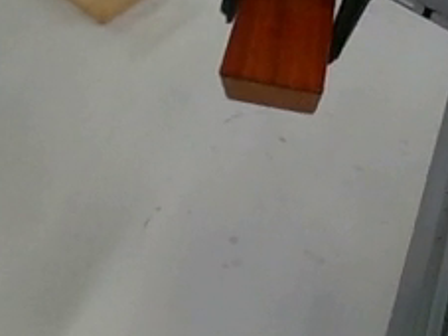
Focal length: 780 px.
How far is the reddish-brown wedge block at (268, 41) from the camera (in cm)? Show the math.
Physical size ≈ 2.9 cm
Opposite edges: (232, 35), (329, 52)
Size in the image = √((329 − 232)² + (52 − 35)²) = 98 px
Depth = focal length × physical size / size in the image = 780 × 2.9 / 98 = 23.1 cm
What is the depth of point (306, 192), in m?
0.508
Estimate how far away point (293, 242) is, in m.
0.479
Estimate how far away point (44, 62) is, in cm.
49.1
